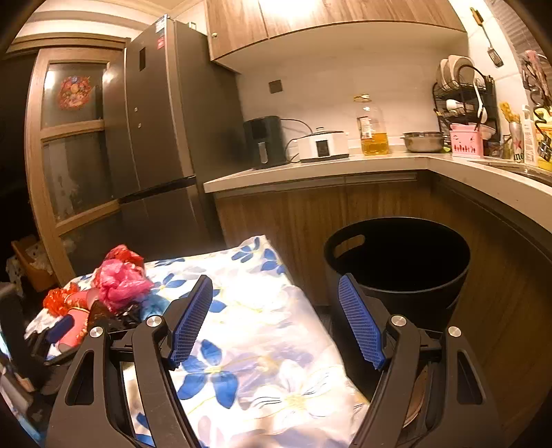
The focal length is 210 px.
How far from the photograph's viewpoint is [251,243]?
0.61 m

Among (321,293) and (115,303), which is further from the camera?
(321,293)

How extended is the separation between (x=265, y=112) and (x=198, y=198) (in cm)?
79.8

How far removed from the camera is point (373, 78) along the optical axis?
1.00 m

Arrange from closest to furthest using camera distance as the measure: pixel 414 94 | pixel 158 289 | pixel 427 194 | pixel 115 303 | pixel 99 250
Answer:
pixel 115 303 < pixel 158 289 < pixel 427 194 < pixel 414 94 < pixel 99 250

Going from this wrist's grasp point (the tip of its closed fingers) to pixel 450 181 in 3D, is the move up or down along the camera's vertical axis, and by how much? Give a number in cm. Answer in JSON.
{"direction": "up", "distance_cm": 17.5}

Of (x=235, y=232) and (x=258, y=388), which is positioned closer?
(x=258, y=388)

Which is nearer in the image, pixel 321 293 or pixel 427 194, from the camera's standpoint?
pixel 427 194

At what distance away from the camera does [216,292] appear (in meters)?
0.38

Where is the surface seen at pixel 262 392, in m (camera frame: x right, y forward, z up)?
(-0.012, 0.169, -0.171)

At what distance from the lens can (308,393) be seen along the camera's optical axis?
0.16m

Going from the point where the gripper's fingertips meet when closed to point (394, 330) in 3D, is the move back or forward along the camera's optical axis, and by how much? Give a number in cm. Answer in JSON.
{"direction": "back", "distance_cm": 6.4}

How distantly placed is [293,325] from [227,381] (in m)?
0.11

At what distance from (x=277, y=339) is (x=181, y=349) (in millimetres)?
193

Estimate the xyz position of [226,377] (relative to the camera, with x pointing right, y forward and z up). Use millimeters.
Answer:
(-54, 191, -170)

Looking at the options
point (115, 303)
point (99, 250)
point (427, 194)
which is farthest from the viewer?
point (99, 250)

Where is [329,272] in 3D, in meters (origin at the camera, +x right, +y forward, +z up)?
(0.067, 0.250, -0.057)

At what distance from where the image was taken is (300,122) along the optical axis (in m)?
1.26

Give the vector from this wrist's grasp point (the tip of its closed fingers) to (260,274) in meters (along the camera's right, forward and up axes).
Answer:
(-0.028, 0.290, -0.062)

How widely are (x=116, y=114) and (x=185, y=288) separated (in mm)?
1232

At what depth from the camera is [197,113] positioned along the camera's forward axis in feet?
3.03

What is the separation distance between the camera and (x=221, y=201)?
101.2cm

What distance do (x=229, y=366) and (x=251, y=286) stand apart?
0.18 m

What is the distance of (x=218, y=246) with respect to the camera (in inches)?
42.22

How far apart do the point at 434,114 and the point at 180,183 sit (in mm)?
1550

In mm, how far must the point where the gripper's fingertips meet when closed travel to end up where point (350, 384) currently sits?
143

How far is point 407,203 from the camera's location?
725 mm
